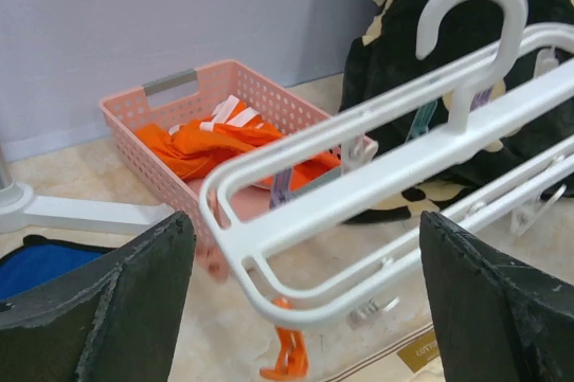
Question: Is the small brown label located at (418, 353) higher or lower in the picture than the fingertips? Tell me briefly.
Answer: The small brown label located at (418, 353) is lower in the picture.

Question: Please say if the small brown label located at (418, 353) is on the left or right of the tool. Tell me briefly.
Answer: Right, that's it.

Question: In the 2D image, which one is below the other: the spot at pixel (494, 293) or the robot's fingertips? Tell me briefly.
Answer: The spot at pixel (494, 293) appears below the robot's fingertips in the 2D image.

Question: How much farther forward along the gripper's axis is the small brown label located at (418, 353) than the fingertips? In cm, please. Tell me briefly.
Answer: Approx. 5.4 centimetres.

